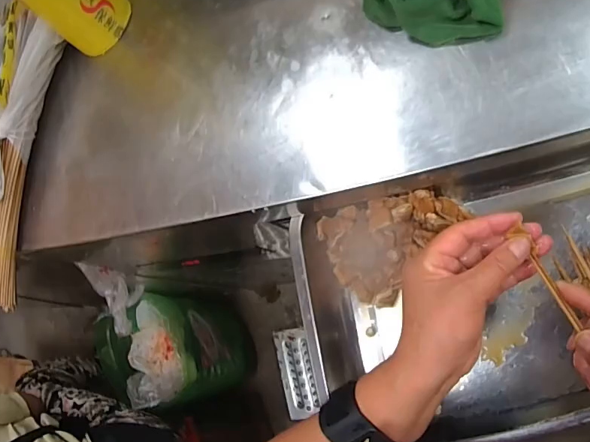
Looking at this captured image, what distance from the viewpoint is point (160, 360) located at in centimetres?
96.4

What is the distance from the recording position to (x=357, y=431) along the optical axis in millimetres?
298

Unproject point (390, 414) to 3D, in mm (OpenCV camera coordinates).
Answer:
(55, 132, 288)

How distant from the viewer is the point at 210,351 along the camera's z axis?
3.315ft

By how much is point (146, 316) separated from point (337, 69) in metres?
0.799

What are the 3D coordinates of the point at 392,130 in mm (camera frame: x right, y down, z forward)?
(77, -72, 357)

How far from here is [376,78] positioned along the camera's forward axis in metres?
0.368

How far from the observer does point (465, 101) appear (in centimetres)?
33.4

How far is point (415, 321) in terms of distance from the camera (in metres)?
0.289

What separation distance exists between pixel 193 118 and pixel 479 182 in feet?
0.921

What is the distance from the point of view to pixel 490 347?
387mm

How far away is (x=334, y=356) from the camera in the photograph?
0.409 meters

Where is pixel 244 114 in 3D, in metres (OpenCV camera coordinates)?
(-0.047, -0.095, 0.413)

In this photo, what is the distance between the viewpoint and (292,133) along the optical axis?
0.389m
